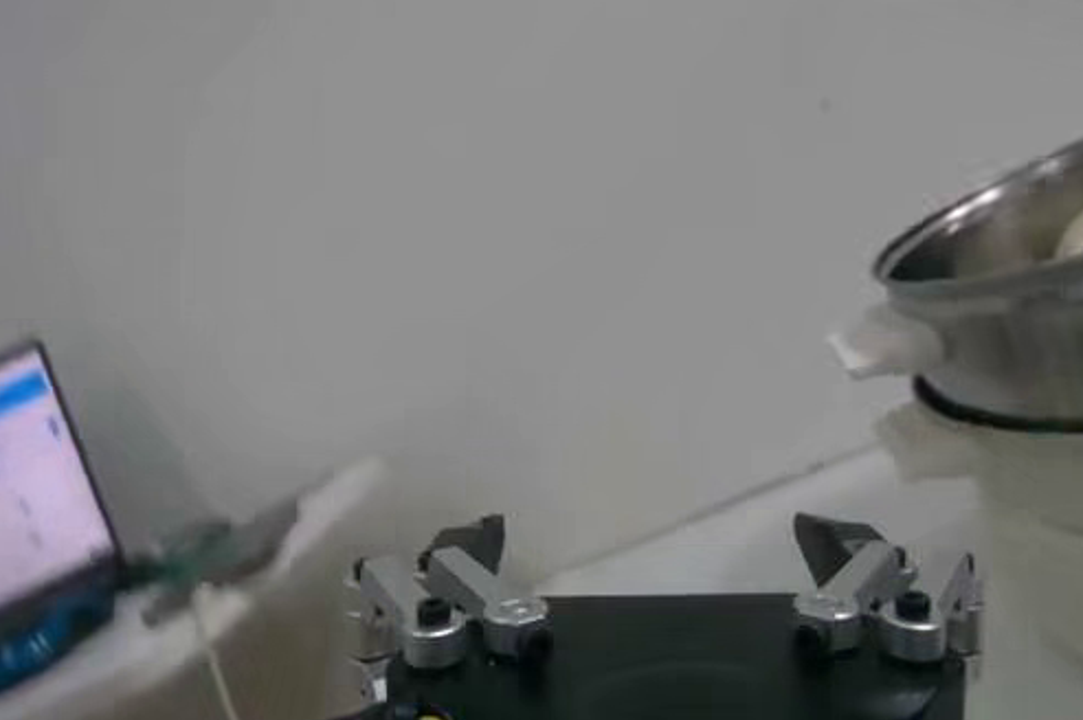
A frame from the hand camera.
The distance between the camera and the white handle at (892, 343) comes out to 14 inches.
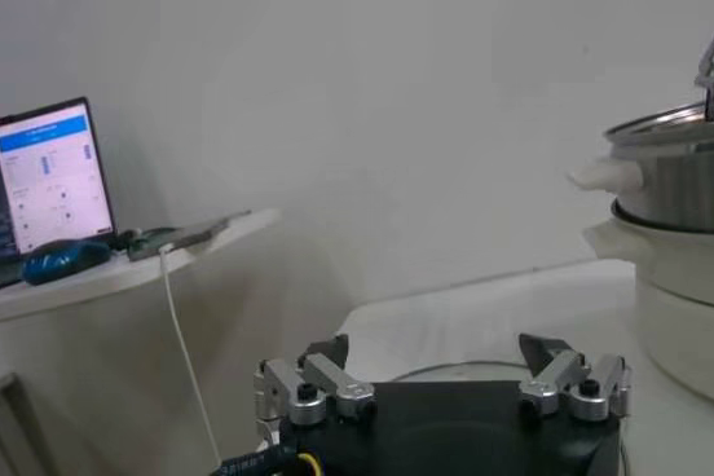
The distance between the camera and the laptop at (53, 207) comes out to 28 inches.
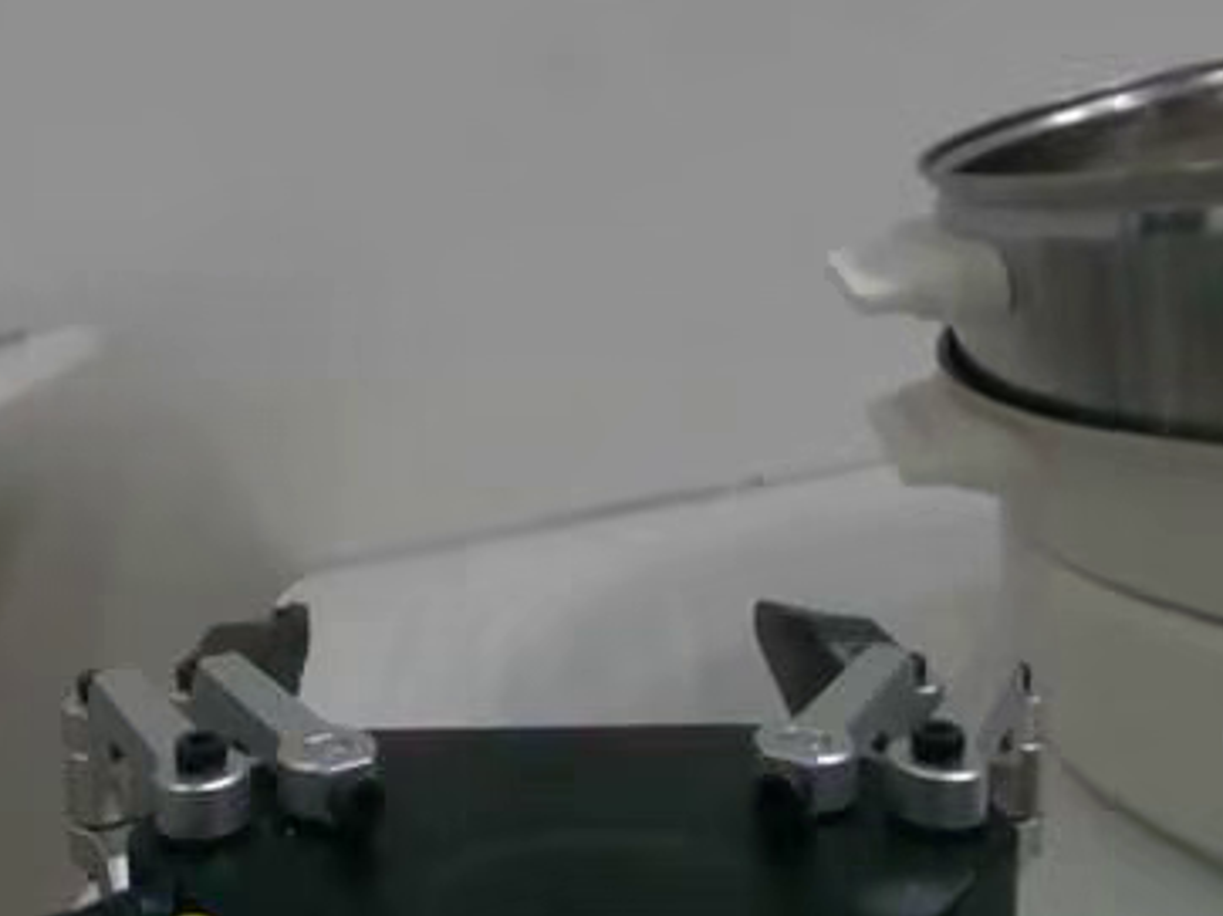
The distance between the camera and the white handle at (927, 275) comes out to 14 inches.
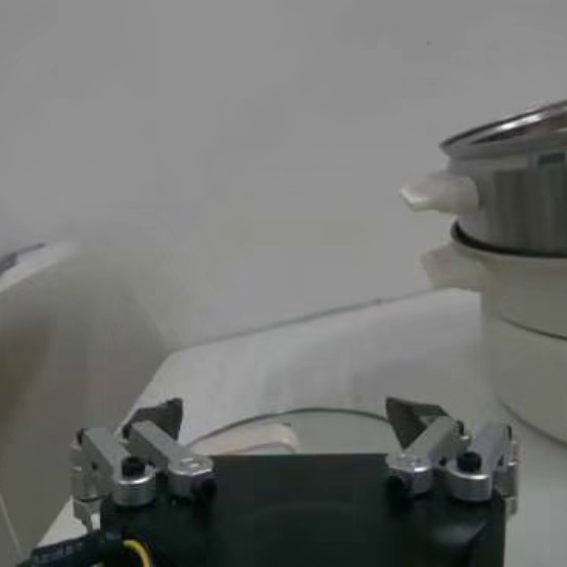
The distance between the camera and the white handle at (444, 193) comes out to 14 inches.
